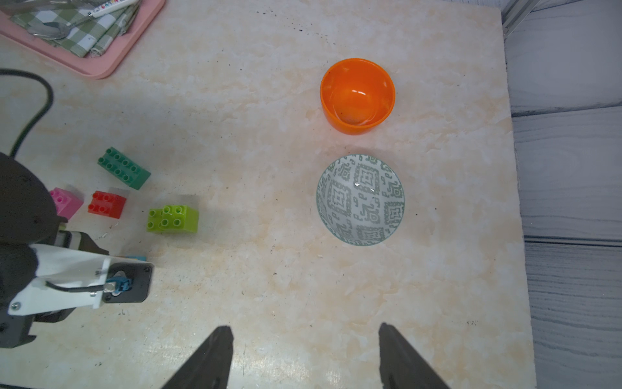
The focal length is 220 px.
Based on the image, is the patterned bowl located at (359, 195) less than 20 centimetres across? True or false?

true

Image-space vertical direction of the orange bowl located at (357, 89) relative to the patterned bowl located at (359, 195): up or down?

up

